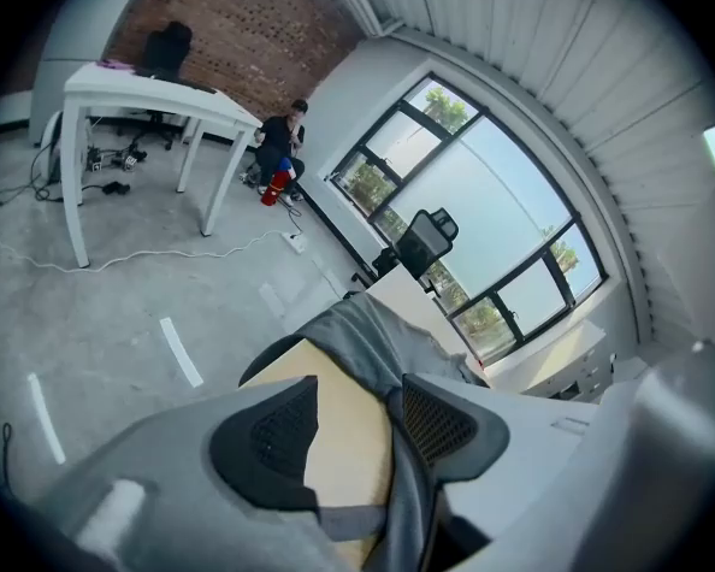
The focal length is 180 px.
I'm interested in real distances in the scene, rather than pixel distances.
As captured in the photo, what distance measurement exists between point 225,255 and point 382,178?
6.733ft

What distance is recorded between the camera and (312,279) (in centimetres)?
143.2

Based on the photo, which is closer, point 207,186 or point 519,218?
point 207,186

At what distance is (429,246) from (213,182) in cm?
205.7

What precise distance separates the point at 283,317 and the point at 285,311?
0.047 m

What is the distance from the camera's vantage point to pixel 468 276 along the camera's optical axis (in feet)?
6.607

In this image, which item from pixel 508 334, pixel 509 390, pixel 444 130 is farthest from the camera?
pixel 508 334

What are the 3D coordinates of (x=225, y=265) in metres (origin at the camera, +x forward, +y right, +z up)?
(0.932, -0.780, 0.123)

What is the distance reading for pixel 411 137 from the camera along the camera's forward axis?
1.874 m

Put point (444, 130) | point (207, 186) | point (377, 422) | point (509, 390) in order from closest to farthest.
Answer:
point (377, 422) < point (207, 186) < point (509, 390) < point (444, 130)

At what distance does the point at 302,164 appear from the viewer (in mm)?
1739

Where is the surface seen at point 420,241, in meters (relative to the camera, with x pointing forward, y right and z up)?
(1.618, 0.589, 0.417)

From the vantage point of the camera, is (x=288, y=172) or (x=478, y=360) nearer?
(x=288, y=172)

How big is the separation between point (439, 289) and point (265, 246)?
6.642ft

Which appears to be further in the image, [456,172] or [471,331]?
[471,331]

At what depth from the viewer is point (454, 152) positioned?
1733 millimetres

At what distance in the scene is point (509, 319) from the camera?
1874mm

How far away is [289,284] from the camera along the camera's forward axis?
1.222 m

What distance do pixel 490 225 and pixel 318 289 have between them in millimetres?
2028

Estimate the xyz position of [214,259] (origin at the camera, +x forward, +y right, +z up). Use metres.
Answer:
(0.896, -0.834, 0.157)

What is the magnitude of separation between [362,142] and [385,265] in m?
1.849

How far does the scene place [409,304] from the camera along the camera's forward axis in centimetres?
41.9

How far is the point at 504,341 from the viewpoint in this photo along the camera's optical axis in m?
1.960
